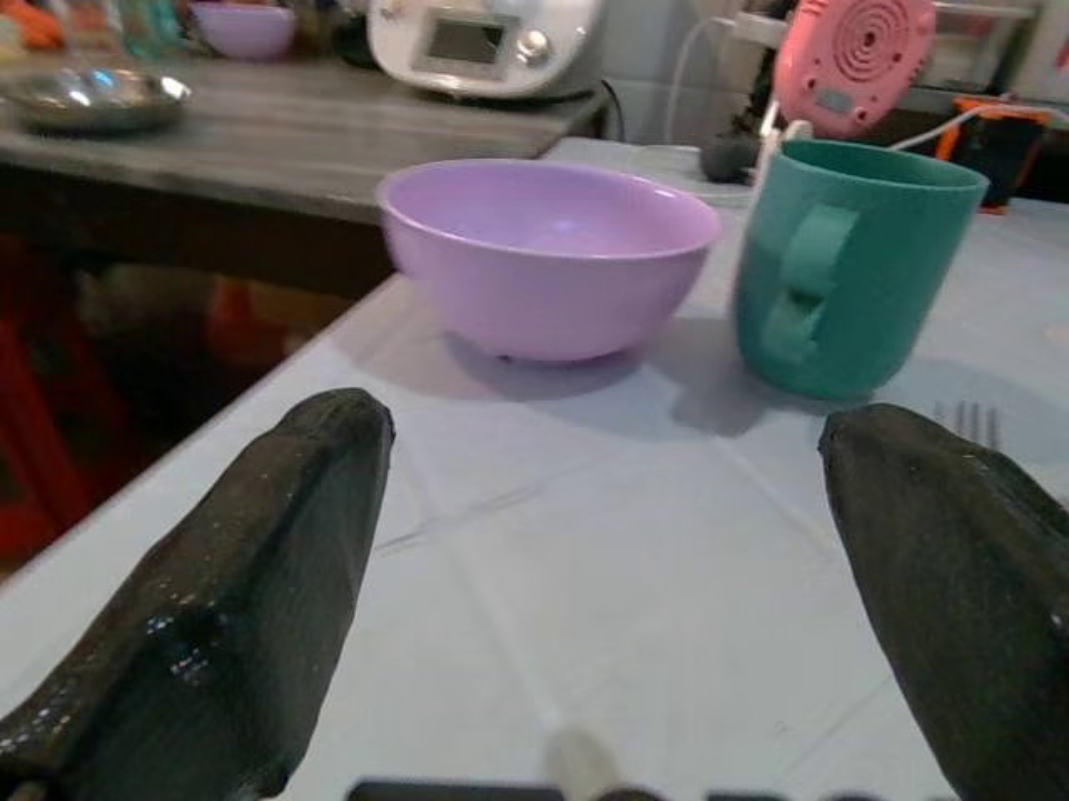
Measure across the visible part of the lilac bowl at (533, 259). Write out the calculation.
Physical size ≈ 12.4 cm
Opposite edges: (388, 241), (695, 280)
Apparent size = √((695 - 388)² + (280 - 241)²) = 309 px
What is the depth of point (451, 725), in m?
0.152
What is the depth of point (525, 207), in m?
0.353
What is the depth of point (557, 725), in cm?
15.5
